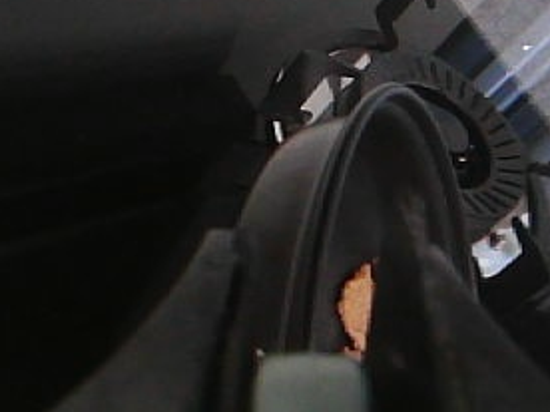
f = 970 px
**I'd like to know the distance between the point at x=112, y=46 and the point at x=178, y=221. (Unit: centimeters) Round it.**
That's roughly 10 centimeters.

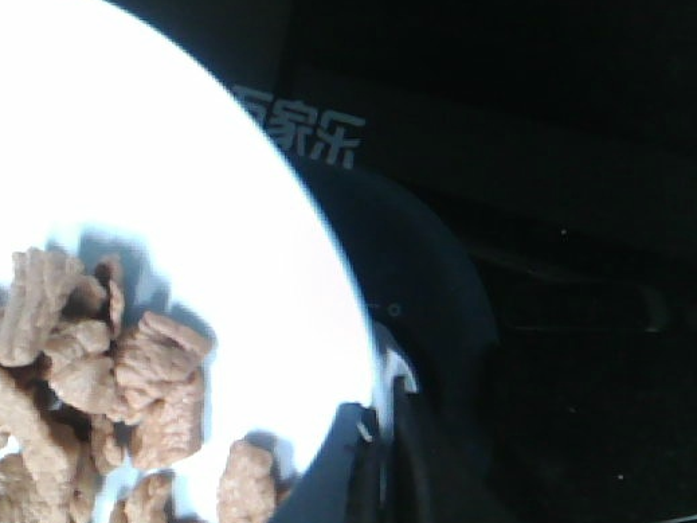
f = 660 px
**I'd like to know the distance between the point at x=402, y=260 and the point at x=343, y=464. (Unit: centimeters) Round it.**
That's roughly 9 centimeters.

